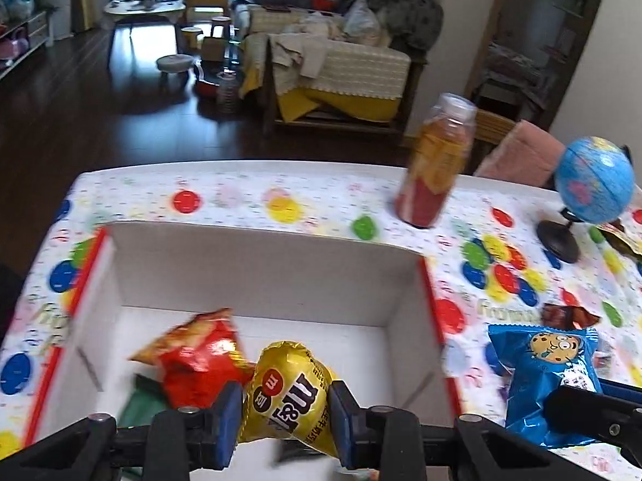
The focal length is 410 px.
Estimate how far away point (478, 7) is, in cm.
157.3
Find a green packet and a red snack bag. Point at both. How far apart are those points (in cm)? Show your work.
Green packet: pixel (142, 404), depth ≈ 31.4 cm
Red snack bag: pixel (197, 361), depth ≈ 29.5 cm
Difference in the image plane ≈ 6.7 cm
Depth difference = 31.4 - 29.5 = 1.9 cm
Total distance = √(difference in the image plane² + depth difference²) = √(6.7² + 1.9²) = 7.0 cm
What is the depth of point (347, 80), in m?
1.783
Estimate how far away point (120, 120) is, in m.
2.100
